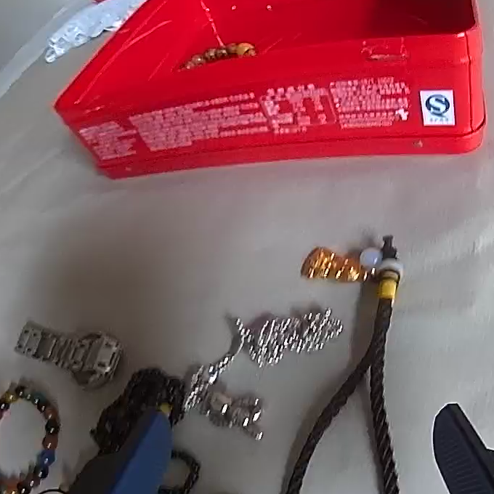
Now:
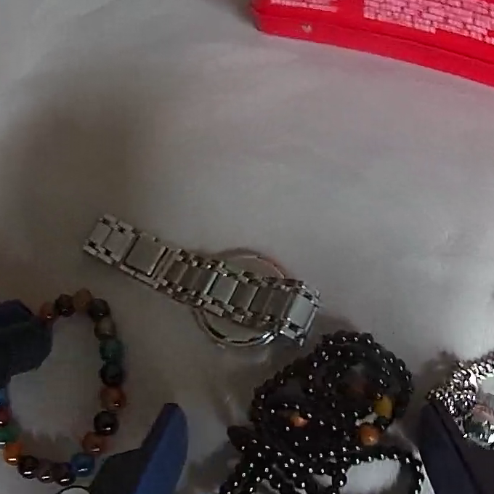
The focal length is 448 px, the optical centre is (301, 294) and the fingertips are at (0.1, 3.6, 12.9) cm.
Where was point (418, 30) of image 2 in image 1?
[182, 147]
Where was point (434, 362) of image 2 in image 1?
[186, 373]
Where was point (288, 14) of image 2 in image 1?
[115, 164]
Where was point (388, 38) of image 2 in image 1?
[172, 158]
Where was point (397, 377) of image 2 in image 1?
[172, 389]
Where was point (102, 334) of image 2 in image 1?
[36, 402]
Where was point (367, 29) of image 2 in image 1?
[158, 157]
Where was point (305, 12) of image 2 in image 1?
[122, 159]
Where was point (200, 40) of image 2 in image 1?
[76, 195]
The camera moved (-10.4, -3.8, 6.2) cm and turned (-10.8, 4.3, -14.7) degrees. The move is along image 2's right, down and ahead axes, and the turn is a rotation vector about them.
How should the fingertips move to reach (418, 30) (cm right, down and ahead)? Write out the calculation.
Match in image 1: (182, 147)
Lens distortion: too large to triangulate
Estimated depth ≈ 15.6 cm
Right of the camera ≈ 4.8 cm
Down from the camera ≈ -10.8 cm
From the fingertips = (right, down, depth) − fingertips = (4.8, -10.8, 15.6) − (0.1, 3.6, 12.9) = (4.7, -14.4, 2.7) cm
Would the fingertips close on that exact spot? no
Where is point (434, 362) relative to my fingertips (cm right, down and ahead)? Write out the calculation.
Match in image 1: (186, 373)
Lens distortion: small
Without the rotation = (186, 373) rotated by (10.8, -4.3, 14.7) degrees = (145, 253)
Parallax in x = 145 − 434 = -289 px
Pixels from centre = 145 − 301 = -156 px
Depth = (focal length × move right − pixels from centre × move ahead) ÷ parallax = (448 × (-10.4) − (-156) × 6.2) ÷ (-289) = (-4659.2 − (-967.2)) ÷ (-289) = -3692 ÷ (-289) = 12.8 cm
Right of the camera ≈ 4.0 cm
Down from the camera ≈ 2.0 cm
From the fingertips = (right, down, depth) − fingertips = (4.0, 2.0, 12.8) − (0.1, 3.6, 12.9) = (3.9, -1.6, -0.1) cm
Would the fingertips close on that exact spot? maybe
